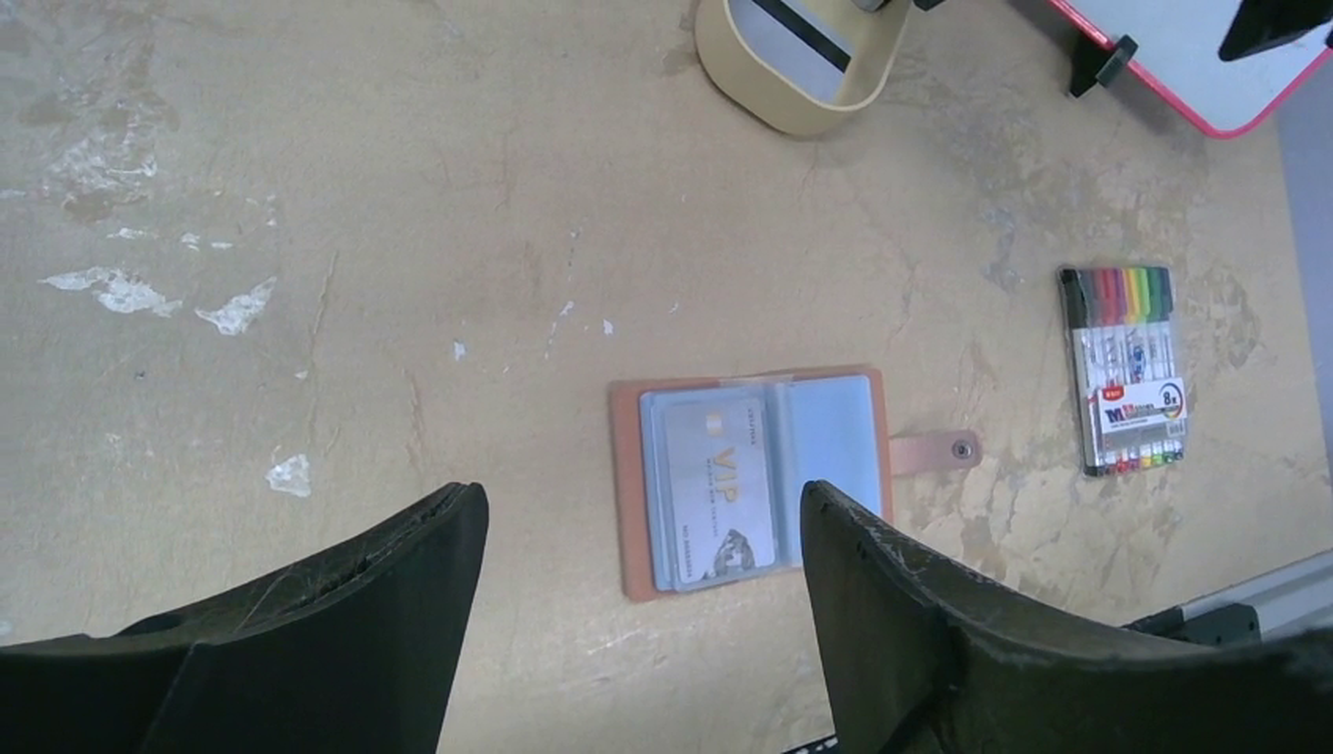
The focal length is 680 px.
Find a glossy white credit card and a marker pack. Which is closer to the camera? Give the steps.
Glossy white credit card: pixel (714, 431), depth: about 33.7 cm
Marker pack: pixel (1118, 297), depth: about 45.6 cm
Depths: 33.7 < 45.6
Closer to the camera: glossy white credit card
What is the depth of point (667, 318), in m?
0.34
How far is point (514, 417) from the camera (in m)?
0.31
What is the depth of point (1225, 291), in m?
0.53
